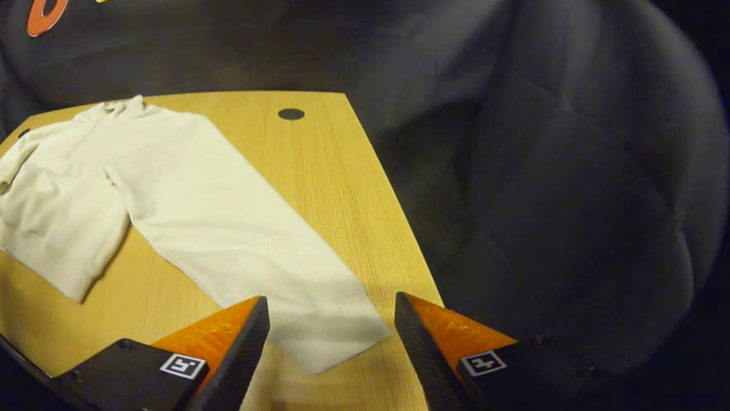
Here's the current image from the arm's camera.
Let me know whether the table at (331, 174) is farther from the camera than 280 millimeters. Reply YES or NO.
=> YES.
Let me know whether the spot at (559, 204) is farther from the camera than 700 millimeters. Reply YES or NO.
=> NO.
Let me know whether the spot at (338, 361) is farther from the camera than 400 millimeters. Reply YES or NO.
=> NO.
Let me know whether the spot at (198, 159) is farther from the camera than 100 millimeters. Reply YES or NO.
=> YES.
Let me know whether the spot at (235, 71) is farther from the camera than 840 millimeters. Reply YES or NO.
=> NO.
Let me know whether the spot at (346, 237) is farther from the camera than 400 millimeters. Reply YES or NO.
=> NO.
